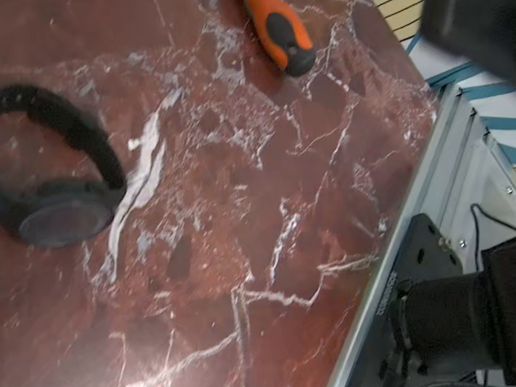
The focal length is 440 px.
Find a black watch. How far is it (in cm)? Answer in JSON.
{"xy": [64, 211], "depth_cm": 19.2}
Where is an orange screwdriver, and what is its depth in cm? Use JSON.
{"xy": [278, 25], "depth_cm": 33.1}
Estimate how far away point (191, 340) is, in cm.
24.9
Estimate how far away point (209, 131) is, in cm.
29.7
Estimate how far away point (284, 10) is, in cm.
33.2
